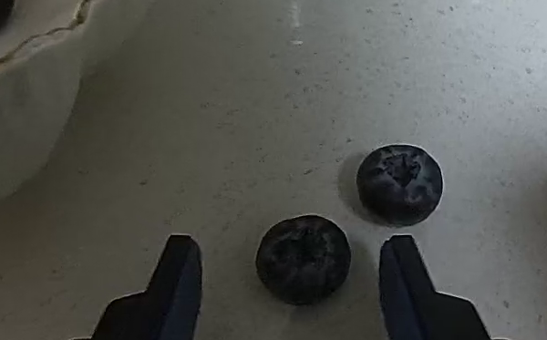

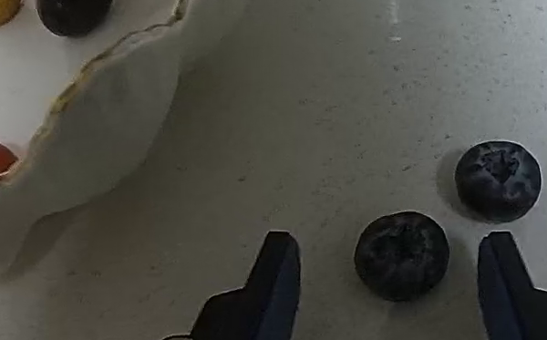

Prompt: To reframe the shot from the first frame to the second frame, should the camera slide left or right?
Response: left

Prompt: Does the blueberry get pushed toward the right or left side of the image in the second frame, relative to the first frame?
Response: right

